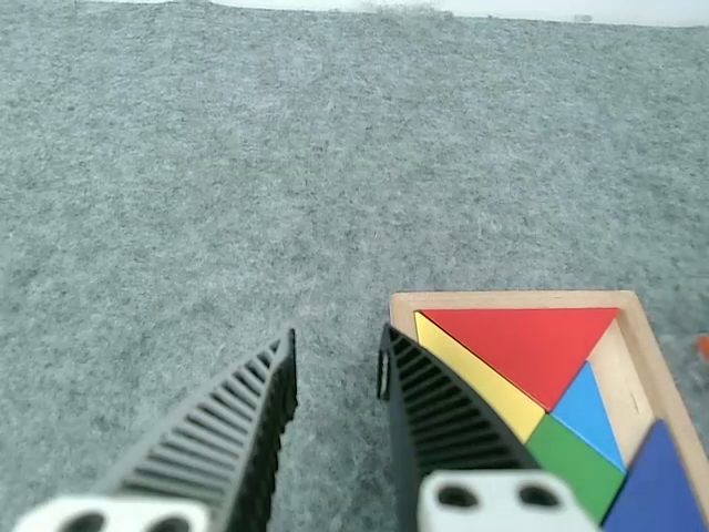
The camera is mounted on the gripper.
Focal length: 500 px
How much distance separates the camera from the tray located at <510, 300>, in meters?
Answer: 0.237
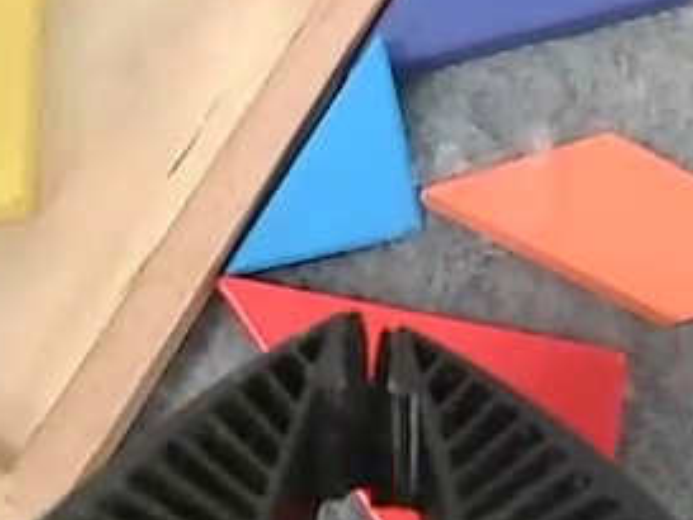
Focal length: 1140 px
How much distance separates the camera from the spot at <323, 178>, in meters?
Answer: 0.193
